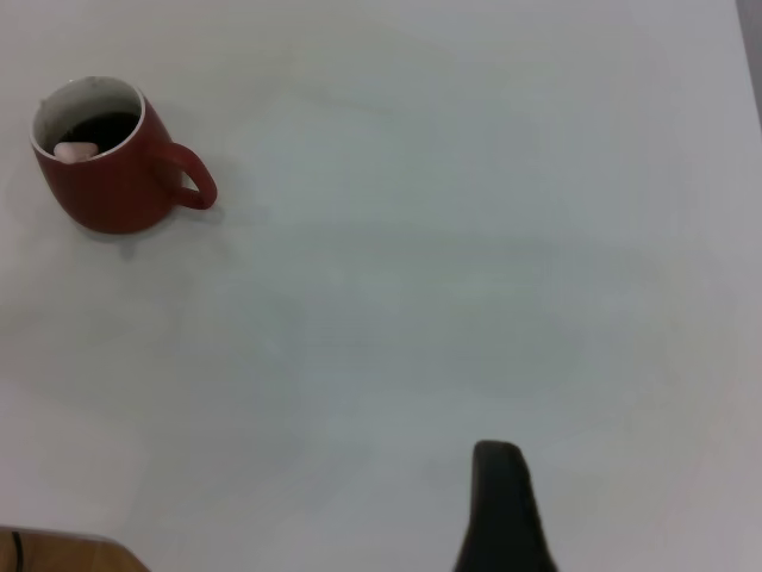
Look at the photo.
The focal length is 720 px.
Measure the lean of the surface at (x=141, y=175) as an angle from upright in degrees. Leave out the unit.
0
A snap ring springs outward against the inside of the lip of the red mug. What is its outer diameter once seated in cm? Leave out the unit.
7.9
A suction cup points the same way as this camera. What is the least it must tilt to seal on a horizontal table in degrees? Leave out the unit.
29
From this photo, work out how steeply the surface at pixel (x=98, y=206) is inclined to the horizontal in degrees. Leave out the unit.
89
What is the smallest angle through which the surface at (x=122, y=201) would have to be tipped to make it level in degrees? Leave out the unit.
90
